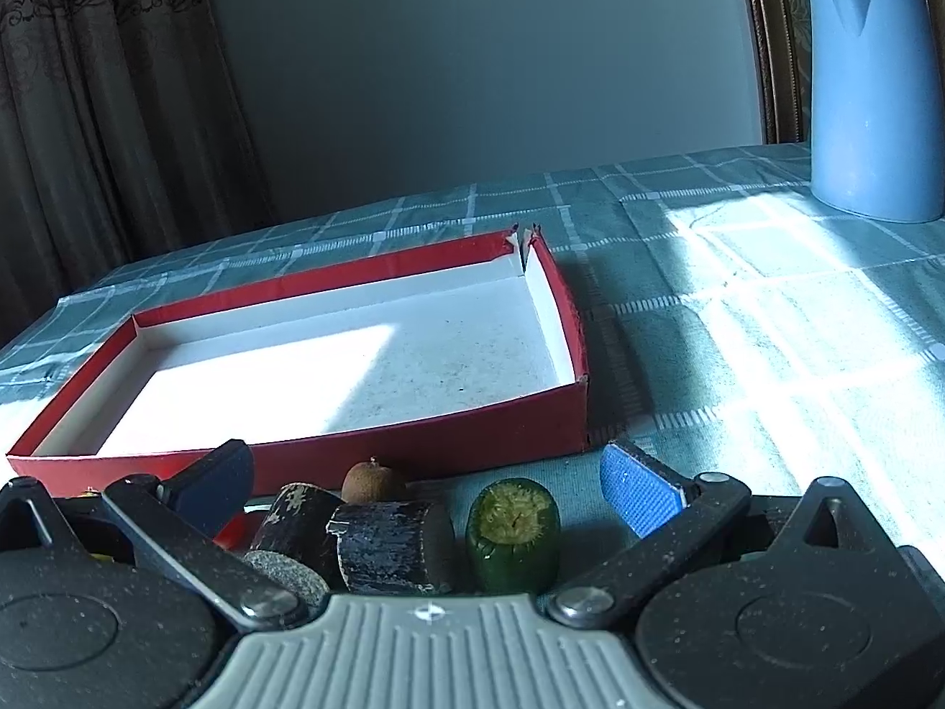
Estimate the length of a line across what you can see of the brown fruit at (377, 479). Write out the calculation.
Physical span ≈ 2.3 cm
Opposite edges: (342, 484), (402, 477)
Span in the image = √((402 − 342)² + (484 − 477)²) = 60 px
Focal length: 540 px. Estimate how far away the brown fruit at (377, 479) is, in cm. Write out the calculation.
Distance from the camera = focal length × physical span ÷ span in the image = 540 × 2.3 ÷ 60 = 20.7 cm
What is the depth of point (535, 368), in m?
0.27
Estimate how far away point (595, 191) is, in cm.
53.3
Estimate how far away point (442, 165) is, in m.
1.21
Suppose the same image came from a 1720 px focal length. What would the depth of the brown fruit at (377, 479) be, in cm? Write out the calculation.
Distance from the camera = focal length × physical span ÷ span in the image = 1720 × 2.3 ÷ 60 = 65.9 cm
